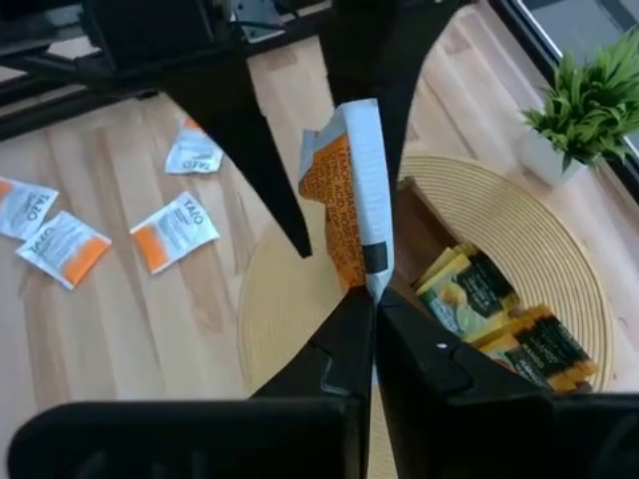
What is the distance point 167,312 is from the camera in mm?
457

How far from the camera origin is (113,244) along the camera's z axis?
1.607ft

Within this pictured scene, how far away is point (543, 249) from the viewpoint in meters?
0.45

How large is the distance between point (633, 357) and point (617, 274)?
8.3cm

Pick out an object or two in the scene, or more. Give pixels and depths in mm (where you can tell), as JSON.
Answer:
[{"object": "white-and-orange tea sachet", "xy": [348, 186]}, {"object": "small green potted plant", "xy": [594, 99], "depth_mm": 367}]

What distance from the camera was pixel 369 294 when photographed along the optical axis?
0.10 m

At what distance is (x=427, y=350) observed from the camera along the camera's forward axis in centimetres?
7.3

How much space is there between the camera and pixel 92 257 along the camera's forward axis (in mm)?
481

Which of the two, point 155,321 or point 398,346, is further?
point 155,321

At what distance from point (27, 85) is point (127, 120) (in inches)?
5.34

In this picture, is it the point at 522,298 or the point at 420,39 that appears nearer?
the point at 420,39

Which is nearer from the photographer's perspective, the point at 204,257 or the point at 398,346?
the point at 398,346

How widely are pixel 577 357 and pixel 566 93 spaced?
0.23m

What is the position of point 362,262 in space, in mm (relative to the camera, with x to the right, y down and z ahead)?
(11, 6, 105)

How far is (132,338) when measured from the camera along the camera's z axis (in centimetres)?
45.0

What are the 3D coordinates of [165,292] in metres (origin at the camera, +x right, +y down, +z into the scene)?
(-0.161, 0.055, 0.465)

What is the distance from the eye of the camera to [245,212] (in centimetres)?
49.1

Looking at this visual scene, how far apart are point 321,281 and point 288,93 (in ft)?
0.82
